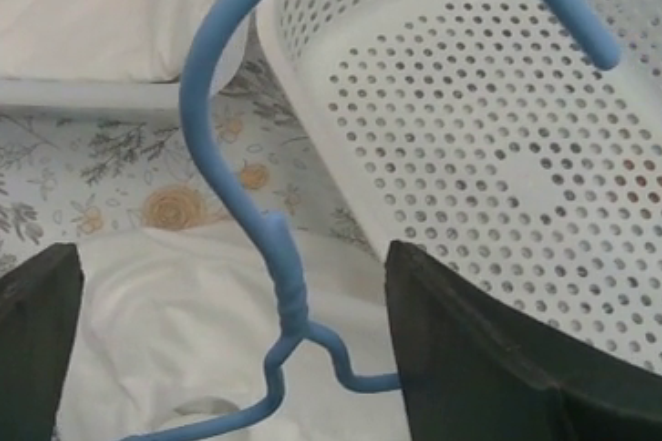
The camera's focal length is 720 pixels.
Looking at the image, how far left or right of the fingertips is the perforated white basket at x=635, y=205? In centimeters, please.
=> Relative to the jaws, the side-to-side position of the perforated white basket at x=635, y=205 is 23.7 cm right.
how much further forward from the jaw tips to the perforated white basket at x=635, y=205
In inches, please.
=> To be level with the perforated white basket at x=635, y=205, the gripper must still advance 6.9 in.
